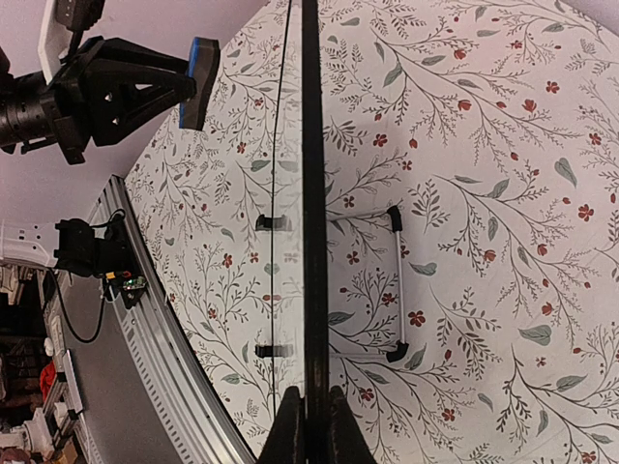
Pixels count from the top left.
> How far are the spot at (57, 138) and the spot at (539, 310) from each other in centimetres?
41.7 cm
> How far are the spot at (56, 160) and the spot at (264, 66) from each other in centimetres?
49.4 cm
> How far are the spot at (103, 330) and the spot at (285, 431) from each other in centimetres?
68.0 cm
> Is it the case that the spot at (103, 330) lies farther from the camera than the spot at (285, 431)? Yes or no?
yes
